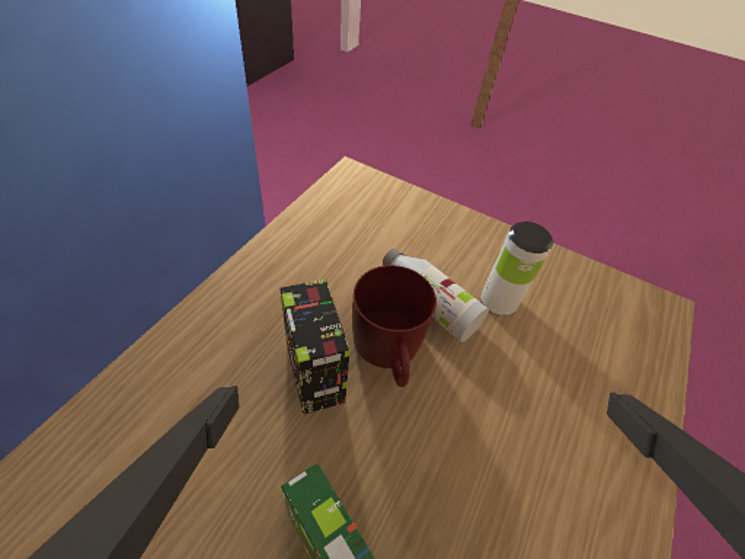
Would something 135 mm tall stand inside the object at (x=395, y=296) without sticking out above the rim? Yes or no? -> No
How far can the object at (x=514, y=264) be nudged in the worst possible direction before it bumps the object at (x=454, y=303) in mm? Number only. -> 26
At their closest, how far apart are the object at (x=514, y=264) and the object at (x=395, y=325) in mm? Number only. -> 102
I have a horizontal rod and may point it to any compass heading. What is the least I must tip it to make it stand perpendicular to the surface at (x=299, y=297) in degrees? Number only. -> 90
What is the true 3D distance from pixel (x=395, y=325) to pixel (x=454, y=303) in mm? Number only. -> 85
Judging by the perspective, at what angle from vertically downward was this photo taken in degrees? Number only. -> 40
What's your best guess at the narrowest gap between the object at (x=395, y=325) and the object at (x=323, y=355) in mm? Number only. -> 28
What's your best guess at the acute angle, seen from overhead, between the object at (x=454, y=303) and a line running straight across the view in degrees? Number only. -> 47
